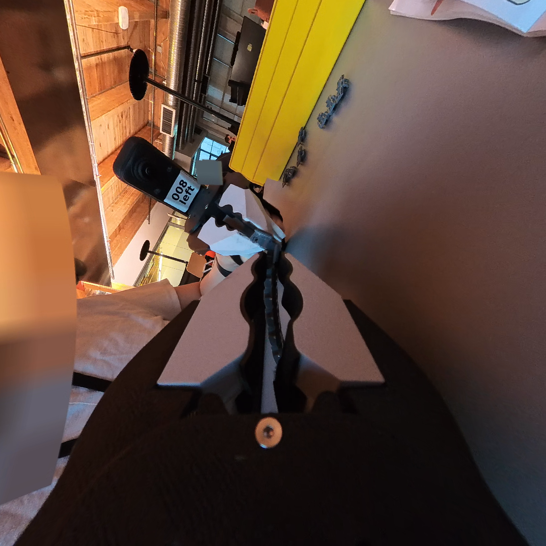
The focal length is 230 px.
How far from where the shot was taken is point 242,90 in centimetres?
160.5

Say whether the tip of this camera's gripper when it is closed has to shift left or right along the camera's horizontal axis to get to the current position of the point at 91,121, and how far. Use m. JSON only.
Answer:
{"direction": "left", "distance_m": 2.934}

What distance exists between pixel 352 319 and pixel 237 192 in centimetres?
16.1

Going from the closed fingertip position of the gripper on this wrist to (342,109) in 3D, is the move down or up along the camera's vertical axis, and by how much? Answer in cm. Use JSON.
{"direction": "up", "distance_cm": 16.5}

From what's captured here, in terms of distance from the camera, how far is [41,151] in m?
2.740

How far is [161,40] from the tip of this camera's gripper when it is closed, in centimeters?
728.1

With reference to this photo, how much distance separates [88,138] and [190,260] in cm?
212.3

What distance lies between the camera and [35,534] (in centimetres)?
4.1

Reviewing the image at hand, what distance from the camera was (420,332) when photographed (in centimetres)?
9.4

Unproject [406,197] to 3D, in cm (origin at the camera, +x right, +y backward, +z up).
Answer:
(7.2, -12.3, 4.1)

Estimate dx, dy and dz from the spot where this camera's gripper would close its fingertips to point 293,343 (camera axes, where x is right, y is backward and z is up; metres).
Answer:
(0.008, 0.078, -0.036)

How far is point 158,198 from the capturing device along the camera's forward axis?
0.801 ft

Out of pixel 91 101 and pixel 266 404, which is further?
pixel 91 101

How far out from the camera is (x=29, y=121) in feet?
8.194

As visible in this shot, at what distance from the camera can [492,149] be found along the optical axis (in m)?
0.088

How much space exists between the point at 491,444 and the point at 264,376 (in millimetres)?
198

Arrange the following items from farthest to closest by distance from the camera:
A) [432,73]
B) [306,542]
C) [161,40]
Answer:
[161,40]
[432,73]
[306,542]

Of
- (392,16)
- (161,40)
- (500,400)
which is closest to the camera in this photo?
(500,400)

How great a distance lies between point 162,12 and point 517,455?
23.984ft

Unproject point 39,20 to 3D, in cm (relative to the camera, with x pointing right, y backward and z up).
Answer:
(-226.3, -221.6, 243.9)

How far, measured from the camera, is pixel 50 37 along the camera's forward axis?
234.2cm

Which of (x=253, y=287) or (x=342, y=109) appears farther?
(x=342, y=109)

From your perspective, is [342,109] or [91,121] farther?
[91,121]

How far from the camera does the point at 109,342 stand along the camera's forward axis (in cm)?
34.2

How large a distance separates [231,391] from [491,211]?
109 mm

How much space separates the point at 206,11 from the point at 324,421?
7.365 m

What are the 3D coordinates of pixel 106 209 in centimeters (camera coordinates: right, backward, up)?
(-354.7, -488.0, 134.8)
